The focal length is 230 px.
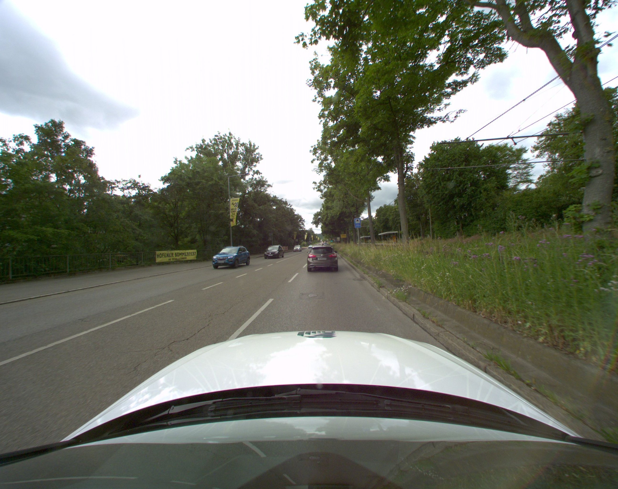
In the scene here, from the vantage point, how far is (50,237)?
43.0 feet

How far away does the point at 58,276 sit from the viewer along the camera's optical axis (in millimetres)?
12672

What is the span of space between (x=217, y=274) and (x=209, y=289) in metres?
4.39

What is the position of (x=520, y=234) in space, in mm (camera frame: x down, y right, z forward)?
(-134, 3361, 3747)

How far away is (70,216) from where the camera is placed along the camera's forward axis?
14004 mm

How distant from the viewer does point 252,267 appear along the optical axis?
53.7 ft

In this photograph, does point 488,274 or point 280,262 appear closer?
point 488,274

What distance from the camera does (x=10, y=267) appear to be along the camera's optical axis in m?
10.9

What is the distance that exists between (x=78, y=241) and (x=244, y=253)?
34.5 feet

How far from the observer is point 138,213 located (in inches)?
769

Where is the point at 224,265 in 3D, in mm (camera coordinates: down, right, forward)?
(1474, -6074, 15764)

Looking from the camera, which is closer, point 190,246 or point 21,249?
point 21,249

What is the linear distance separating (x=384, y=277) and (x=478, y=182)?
24.6m

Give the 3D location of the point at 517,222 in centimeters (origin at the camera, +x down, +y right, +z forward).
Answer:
(-30, 309, 349)

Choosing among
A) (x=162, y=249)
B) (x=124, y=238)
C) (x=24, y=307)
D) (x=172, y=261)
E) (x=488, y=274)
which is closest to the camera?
(x=488, y=274)

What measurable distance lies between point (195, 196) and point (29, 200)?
14.8m

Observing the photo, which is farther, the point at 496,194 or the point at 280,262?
the point at 496,194

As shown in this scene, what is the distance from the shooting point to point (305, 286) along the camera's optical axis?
8604 millimetres

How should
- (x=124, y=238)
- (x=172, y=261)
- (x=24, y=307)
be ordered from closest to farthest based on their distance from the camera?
(x=24, y=307) < (x=124, y=238) < (x=172, y=261)

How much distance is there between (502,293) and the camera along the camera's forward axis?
3.26 metres

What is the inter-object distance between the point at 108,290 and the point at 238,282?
4452mm

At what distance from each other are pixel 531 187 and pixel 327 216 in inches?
961

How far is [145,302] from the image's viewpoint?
20.8 ft
